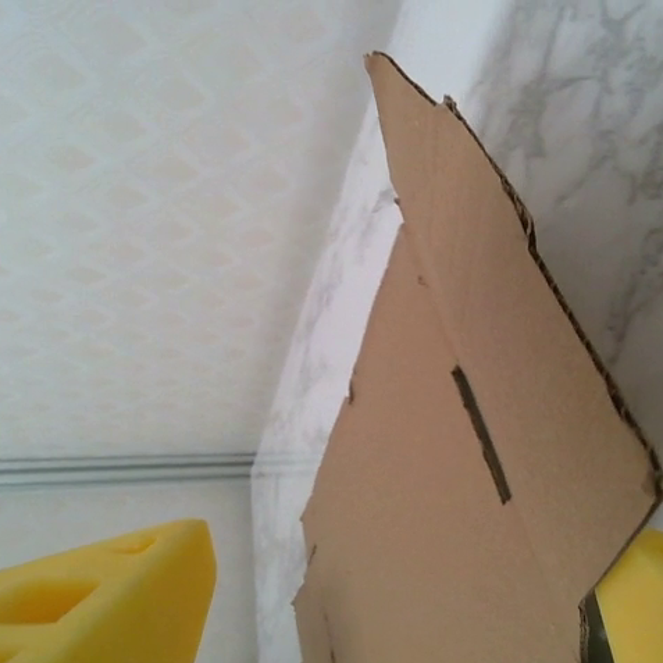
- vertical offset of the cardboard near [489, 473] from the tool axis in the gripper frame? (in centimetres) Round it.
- down by 6 centimeters
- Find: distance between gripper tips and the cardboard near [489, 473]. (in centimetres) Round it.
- 11 centimeters
